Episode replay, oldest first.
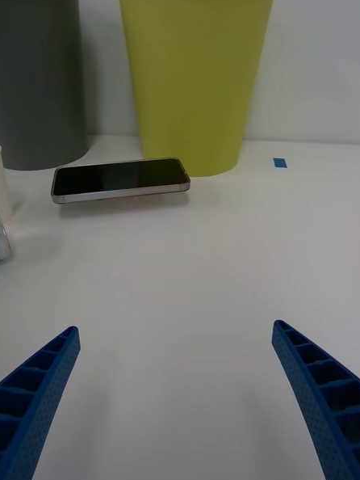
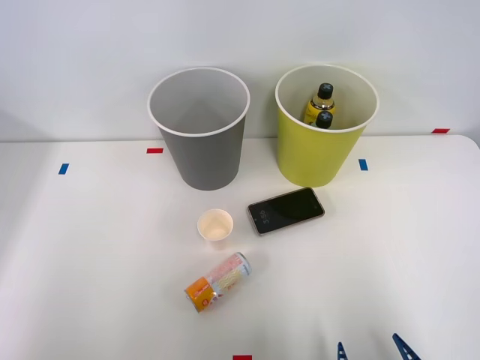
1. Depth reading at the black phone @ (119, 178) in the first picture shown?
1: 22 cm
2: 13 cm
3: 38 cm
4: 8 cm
3
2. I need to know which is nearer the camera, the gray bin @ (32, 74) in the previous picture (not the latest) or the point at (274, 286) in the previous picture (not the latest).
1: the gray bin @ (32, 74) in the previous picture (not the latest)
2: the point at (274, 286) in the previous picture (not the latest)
2
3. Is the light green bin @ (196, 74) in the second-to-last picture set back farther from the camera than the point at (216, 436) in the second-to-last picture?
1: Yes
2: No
1
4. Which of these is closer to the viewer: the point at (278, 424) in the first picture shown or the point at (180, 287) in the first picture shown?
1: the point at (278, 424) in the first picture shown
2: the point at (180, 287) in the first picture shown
1
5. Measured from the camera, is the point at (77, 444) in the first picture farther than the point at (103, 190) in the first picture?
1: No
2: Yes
1
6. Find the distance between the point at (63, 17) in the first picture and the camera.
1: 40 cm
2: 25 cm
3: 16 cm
1
